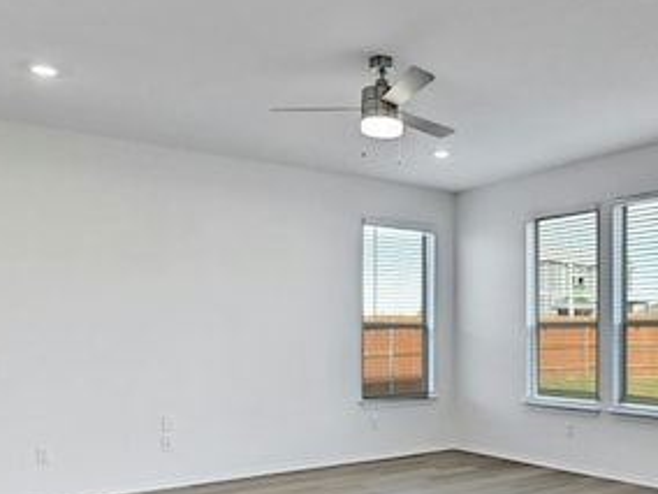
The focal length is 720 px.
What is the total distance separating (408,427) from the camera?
701cm

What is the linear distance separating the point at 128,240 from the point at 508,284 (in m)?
3.37

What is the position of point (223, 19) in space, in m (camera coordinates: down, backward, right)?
(-1.04, -3.65, -0.45)

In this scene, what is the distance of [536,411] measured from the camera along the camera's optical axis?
6.39 metres

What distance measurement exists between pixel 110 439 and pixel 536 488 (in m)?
3.28

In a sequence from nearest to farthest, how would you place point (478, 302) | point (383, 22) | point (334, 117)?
1. point (383, 22)
2. point (334, 117)
3. point (478, 302)

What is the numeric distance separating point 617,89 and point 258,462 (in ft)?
13.5

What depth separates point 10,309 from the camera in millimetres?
5448

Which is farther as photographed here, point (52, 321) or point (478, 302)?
point (478, 302)

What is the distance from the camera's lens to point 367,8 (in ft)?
11.2

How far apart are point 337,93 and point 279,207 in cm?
209

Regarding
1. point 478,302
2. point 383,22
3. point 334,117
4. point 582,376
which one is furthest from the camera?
point 478,302

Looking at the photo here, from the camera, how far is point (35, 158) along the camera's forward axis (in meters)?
5.65

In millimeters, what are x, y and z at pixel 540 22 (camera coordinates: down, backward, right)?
(-1057, -3440, 1022)

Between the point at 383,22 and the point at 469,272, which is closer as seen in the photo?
the point at 383,22

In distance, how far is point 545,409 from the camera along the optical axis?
6.28 metres

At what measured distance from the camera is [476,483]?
18.3 feet

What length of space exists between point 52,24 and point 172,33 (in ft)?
1.77

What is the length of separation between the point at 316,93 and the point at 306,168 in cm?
205

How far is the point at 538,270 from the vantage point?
6.60 meters

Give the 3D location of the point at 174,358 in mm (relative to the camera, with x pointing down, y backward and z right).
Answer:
(906, -5954, -1177)

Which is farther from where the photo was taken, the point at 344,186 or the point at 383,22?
the point at 344,186

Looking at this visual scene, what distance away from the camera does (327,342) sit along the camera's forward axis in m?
6.64
